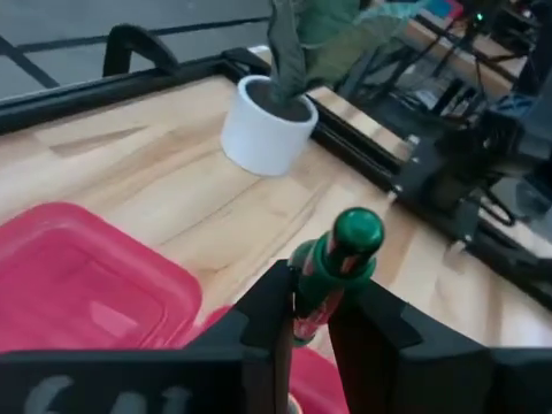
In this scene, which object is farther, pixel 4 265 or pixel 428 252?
pixel 428 252

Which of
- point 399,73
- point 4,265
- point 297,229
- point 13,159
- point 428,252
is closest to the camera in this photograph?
point 4,265

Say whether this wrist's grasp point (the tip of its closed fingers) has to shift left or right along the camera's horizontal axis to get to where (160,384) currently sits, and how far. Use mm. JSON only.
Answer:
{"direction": "left", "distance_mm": 20}

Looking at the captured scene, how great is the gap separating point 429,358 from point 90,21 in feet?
8.602

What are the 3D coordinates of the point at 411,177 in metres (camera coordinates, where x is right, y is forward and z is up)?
(0.185, 0.512, 0.040)

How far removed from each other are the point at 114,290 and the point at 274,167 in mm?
228

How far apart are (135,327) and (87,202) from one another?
0.401 feet

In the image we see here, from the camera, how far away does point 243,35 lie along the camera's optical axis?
2.865 metres

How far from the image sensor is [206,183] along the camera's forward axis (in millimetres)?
385

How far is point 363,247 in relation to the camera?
0.067 m

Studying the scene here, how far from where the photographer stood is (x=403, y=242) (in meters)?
0.450

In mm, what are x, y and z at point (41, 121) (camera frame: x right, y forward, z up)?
(-222, 350, 81)

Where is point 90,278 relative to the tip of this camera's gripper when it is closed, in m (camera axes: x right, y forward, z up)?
(-0.140, 0.151, -0.031)

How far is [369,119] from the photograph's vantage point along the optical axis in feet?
2.177

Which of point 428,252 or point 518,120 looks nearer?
point 518,120

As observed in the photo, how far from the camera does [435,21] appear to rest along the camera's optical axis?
1.730 m

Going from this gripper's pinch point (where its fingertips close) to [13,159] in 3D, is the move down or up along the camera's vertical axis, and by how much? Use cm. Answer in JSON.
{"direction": "up", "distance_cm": 6.1}

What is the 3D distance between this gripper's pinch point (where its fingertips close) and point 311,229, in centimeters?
29.3

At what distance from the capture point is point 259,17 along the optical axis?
3.269 m

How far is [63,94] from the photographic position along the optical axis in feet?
1.222

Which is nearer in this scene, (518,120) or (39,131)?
(39,131)

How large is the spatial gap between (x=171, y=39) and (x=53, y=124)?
2.246m

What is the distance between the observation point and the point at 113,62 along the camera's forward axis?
473 millimetres

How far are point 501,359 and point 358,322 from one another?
41 mm

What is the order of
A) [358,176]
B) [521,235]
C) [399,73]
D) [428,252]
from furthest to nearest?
[399,73]
[521,235]
[358,176]
[428,252]

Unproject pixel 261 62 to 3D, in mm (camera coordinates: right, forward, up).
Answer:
(-23, 595, 230)

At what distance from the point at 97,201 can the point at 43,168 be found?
5.6 cm
